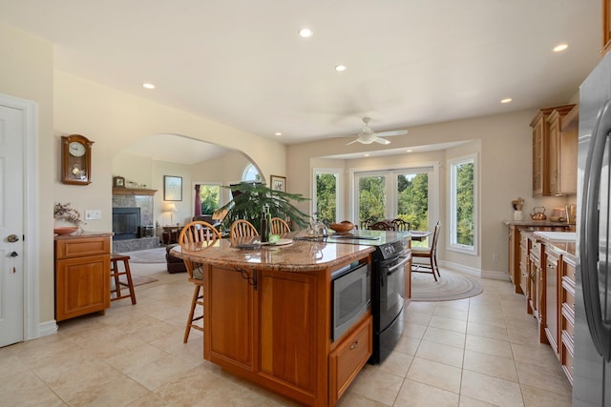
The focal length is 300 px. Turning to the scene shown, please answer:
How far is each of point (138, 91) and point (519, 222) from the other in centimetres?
549

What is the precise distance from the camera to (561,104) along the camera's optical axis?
4.23 meters

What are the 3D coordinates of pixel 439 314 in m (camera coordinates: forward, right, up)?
(3.29, 1.49, -1.23)

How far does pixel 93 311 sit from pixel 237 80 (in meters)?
3.01

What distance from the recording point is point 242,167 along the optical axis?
9992 millimetres

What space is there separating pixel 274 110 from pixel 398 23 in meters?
2.53

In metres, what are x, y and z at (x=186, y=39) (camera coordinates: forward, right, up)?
(2.69, -1.08, 1.50)

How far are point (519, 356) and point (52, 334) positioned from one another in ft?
13.3

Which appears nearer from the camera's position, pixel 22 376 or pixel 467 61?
pixel 22 376

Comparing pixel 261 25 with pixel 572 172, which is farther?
pixel 572 172

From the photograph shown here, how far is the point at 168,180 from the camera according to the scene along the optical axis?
9.73m

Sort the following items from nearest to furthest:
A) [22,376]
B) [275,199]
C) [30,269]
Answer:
[22,376]
[30,269]
[275,199]

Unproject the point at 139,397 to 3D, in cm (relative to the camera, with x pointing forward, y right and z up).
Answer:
(183, -103, -121)

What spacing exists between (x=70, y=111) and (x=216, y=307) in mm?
3029

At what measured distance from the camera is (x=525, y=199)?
4.58 meters

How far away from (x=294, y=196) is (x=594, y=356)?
4.42 m

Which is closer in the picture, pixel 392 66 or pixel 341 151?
pixel 392 66

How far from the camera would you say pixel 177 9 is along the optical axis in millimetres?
2275

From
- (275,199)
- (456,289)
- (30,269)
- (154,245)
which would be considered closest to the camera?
(30,269)

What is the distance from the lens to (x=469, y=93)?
154 inches

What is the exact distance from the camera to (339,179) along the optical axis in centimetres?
712

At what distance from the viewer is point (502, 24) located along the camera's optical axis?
244cm

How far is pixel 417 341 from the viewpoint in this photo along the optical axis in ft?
8.60
